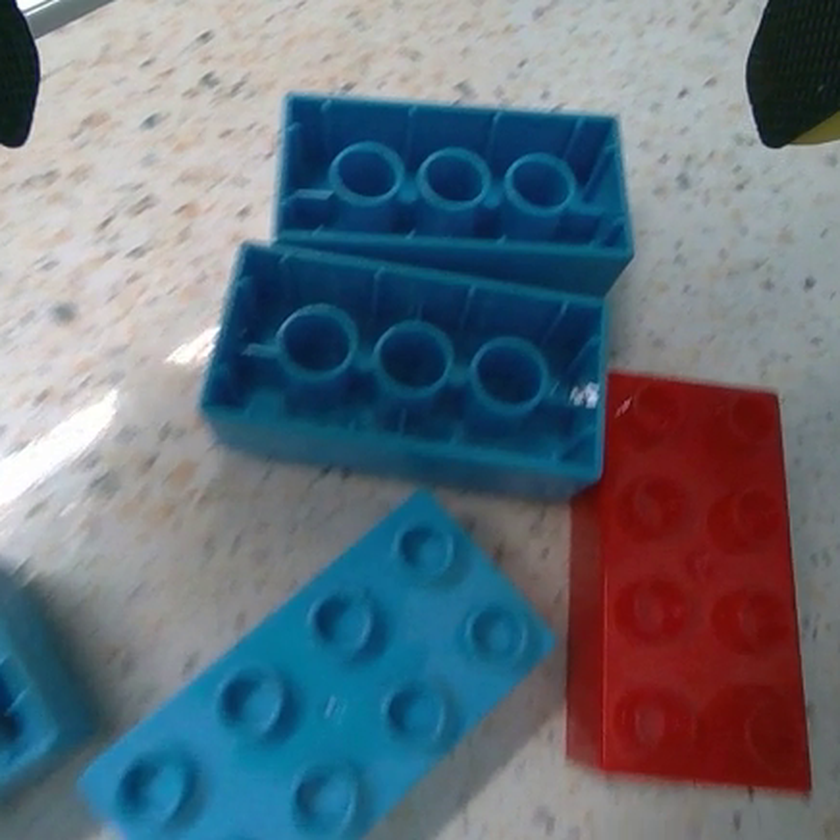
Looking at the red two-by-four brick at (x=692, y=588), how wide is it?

3.5cm

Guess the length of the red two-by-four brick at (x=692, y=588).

6.2cm

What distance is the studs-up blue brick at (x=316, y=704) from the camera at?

10.6cm

